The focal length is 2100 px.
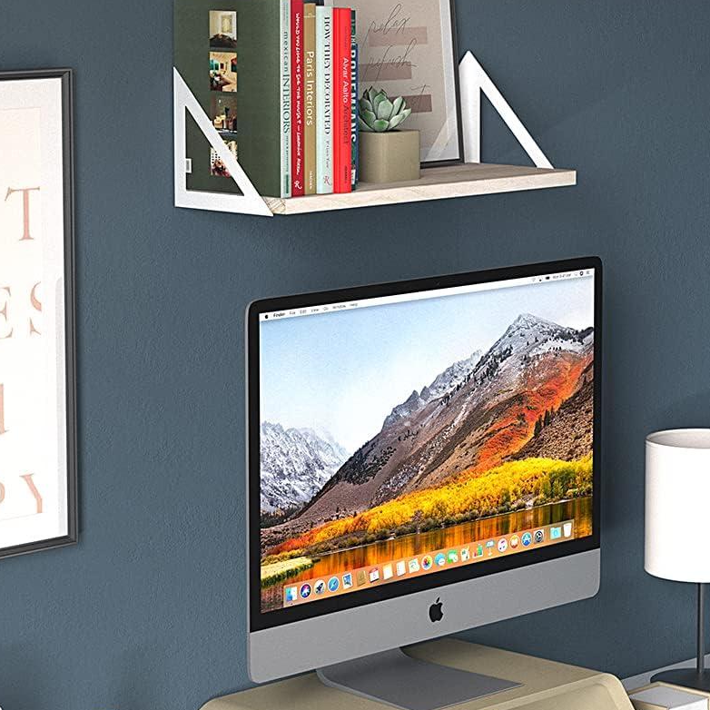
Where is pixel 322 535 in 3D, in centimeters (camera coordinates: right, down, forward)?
(-4, 22, 254)

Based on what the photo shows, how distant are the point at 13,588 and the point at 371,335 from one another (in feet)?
1.71

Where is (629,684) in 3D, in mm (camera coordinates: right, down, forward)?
(414, 496, 3185)

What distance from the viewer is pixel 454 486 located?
2.70 meters

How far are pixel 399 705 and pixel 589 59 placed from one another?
1.02 meters

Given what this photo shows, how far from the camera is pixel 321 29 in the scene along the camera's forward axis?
2395 millimetres

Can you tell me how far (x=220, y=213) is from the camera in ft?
8.53

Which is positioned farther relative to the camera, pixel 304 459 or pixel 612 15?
pixel 612 15

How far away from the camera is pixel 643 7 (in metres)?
3.13

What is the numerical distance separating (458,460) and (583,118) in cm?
63

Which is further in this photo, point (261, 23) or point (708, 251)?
point (708, 251)

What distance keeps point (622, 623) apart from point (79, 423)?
1111mm

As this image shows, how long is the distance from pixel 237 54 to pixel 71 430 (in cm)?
48

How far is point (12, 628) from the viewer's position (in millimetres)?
2443

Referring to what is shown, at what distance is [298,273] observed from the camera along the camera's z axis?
8.86 ft

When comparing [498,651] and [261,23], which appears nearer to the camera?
[261,23]

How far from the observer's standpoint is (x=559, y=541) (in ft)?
9.39

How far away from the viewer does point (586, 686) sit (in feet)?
9.15

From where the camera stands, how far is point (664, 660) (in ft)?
10.9

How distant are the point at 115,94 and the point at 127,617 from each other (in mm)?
630

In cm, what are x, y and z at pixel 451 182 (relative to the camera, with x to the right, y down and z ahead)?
(12, -21, 257)
